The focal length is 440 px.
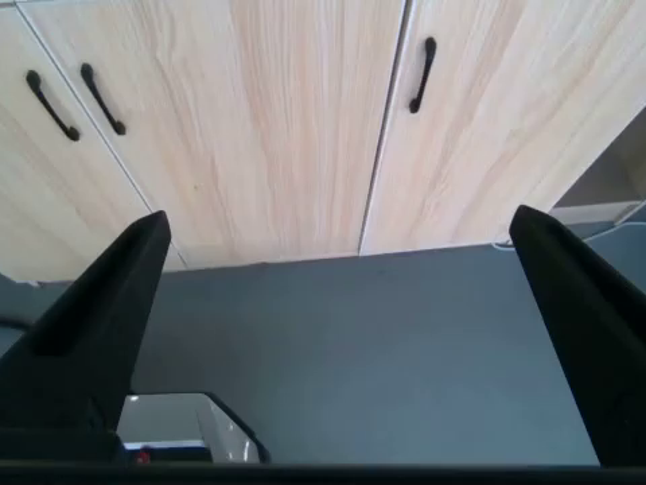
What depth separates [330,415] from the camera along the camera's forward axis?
101.6 centimetres

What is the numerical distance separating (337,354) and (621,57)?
801 mm

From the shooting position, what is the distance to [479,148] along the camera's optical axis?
2.779ft

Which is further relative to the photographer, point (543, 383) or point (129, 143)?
point (543, 383)

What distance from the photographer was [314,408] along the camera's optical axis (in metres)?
1.022

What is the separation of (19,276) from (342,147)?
2.967 ft

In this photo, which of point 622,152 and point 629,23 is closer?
point 629,23

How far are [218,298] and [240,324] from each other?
0.088 m

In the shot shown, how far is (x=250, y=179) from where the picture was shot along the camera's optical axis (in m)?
0.838

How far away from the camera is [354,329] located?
3.634ft

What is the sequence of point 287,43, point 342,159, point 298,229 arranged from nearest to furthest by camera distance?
point 287,43 → point 342,159 → point 298,229

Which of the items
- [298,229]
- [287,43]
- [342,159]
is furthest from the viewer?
[298,229]

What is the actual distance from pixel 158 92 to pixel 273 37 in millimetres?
184

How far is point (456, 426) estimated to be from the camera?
101.7 centimetres

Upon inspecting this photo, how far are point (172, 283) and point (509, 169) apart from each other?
2.750 ft

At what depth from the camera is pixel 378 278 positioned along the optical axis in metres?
1.168

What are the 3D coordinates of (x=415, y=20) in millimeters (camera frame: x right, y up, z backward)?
(118, 285, -569)

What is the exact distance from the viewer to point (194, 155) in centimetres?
75.1

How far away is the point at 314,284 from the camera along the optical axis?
3.789 feet

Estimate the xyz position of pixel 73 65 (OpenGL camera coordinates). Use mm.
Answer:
(-318, 226, -552)

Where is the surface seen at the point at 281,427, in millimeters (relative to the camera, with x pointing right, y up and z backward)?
(-93, -421, -1001)

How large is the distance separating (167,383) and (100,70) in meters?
0.724

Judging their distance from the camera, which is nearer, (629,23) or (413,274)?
(629,23)
